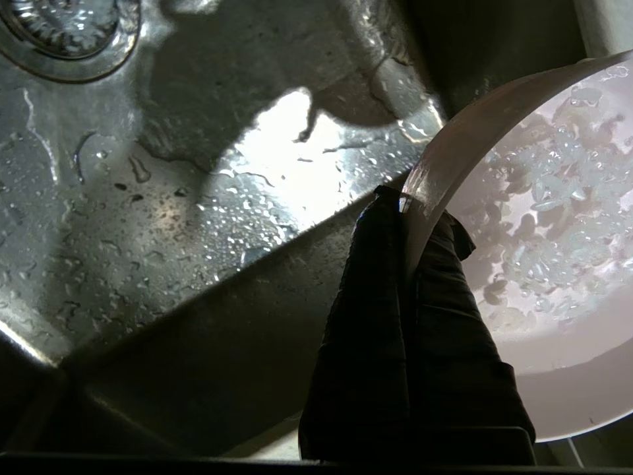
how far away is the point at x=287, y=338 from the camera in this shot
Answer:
It's about 467 mm away.
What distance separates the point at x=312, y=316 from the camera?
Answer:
Around 461 mm.
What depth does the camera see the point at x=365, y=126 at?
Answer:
Looks like 405 mm.
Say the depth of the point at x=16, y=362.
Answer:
Roughly 434 mm.
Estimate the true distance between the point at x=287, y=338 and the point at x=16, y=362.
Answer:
Around 258 mm.
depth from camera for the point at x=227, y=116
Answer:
It's about 384 mm away.
